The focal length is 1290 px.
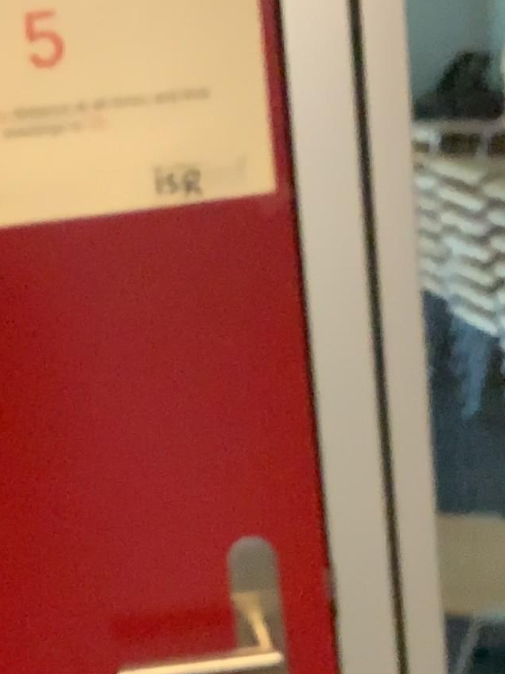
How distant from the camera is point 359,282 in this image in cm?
100

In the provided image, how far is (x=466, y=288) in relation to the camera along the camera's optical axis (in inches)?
122

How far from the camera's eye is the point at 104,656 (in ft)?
3.44

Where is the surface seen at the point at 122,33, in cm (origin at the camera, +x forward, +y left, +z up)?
(93, 9, 22)

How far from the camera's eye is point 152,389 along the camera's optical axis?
1003 mm

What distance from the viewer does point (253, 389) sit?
1014 millimetres

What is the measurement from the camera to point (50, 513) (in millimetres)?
1012

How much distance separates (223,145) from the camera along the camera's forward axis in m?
0.96

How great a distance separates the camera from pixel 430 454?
2779 mm

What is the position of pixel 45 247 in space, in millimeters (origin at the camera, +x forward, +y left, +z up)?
(961, 155, 67)

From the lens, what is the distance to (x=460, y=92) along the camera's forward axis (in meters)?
2.60
